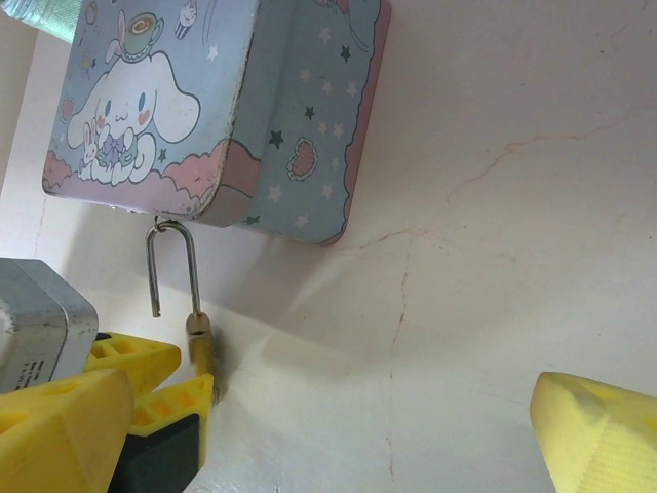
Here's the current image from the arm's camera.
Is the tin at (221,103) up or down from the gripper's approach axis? Up.
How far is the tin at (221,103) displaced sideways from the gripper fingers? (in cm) 3.7 cm left.
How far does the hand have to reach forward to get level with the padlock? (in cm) 9.6 cm.
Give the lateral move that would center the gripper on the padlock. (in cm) 6.8 cm left.
